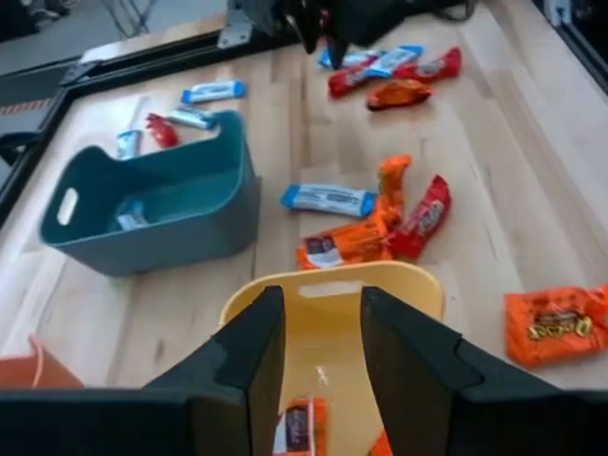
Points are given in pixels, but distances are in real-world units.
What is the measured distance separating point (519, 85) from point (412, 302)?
324mm

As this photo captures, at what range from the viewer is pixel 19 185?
55.8cm

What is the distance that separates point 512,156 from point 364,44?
17.8 centimetres

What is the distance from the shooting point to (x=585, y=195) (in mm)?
359

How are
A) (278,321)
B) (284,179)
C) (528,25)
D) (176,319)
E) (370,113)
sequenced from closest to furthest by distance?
(278,321) < (176,319) < (284,179) < (370,113) < (528,25)

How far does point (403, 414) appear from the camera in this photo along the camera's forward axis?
0.254 ft

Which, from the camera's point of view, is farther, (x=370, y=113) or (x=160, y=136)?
(x=160, y=136)

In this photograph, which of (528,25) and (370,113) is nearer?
(370,113)

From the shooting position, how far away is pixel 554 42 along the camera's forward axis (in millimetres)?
495

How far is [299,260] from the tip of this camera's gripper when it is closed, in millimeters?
260

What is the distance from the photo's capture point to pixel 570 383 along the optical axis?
27.5 cm

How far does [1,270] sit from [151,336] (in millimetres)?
246

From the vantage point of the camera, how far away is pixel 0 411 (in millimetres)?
34

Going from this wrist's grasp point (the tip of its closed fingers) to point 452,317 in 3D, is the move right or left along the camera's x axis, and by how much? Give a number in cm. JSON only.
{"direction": "right", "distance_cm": 10.9}

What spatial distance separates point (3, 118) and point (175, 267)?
9.843 ft

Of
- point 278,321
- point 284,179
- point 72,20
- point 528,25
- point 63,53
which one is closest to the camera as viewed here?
point 278,321

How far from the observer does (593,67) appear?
0.453 metres

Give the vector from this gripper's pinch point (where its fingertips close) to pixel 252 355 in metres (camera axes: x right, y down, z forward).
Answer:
(-0.014, 0.001, -0.042)

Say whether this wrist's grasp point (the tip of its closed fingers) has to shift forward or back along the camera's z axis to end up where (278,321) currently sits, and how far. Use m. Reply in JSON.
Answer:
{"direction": "back", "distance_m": 0.025}

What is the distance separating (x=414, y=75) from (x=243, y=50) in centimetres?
28.9

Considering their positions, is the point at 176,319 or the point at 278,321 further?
the point at 176,319

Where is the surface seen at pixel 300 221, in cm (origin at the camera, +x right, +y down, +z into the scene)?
(-0.4, -0.7, 41.2)

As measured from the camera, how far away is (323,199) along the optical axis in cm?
40.2

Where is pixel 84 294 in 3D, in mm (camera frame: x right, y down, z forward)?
(-230, 69, 416)

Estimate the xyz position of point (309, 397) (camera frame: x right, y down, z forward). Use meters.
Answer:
(0.004, 0.124, 0.300)

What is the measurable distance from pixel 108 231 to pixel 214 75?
1.020 ft

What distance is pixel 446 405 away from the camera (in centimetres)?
6.1
